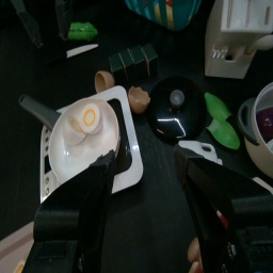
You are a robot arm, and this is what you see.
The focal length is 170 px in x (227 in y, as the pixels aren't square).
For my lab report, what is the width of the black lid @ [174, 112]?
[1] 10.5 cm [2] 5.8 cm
1
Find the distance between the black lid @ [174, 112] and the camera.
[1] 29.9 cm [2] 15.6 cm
1
